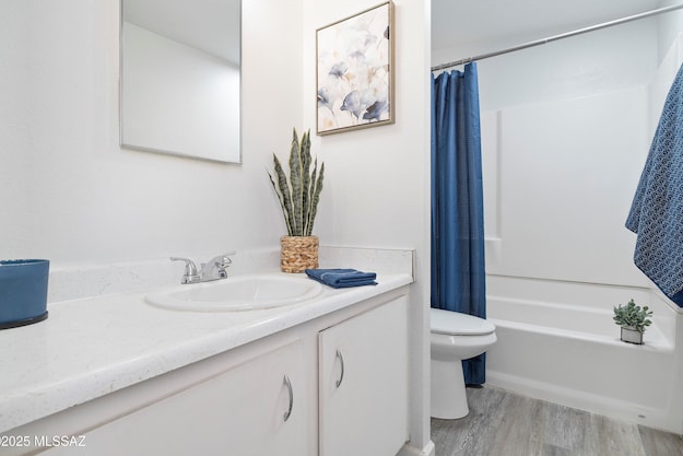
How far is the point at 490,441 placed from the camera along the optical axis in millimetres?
1621

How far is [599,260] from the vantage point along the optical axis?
2.47m

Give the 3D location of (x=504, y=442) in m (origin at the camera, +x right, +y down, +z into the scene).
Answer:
(0.77, 1.01, 1.61)

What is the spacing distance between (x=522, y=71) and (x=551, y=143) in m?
0.63

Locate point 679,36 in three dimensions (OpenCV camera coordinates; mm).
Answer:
(1765, -1000, 1798)

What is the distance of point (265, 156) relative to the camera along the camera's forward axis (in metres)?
1.55

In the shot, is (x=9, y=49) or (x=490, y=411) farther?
(x=490, y=411)

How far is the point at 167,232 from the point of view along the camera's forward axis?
1173 millimetres

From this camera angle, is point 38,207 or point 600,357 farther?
point 600,357

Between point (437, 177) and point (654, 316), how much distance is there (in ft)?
5.18

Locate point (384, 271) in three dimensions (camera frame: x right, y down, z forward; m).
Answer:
(0.18, 0.19, 1.46)

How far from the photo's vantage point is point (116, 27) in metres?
1.04

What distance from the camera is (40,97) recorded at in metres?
0.90

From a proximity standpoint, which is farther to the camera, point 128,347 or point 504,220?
point 504,220

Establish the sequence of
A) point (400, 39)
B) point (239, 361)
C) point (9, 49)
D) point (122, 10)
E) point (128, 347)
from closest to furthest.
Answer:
point (128, 347), point (239, 361), point (9, 49), point (122, 10), point (400, 39)

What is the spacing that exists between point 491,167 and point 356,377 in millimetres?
2359

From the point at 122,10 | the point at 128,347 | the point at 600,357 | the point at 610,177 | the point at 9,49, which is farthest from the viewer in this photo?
the point at 610,177

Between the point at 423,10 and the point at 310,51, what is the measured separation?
587 millimetres

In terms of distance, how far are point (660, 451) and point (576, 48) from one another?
8.42ft

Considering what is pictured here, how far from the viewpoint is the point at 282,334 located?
2.67ft

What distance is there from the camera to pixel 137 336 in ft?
2.10

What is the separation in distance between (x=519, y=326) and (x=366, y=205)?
1.34 m

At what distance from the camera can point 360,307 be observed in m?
1.11
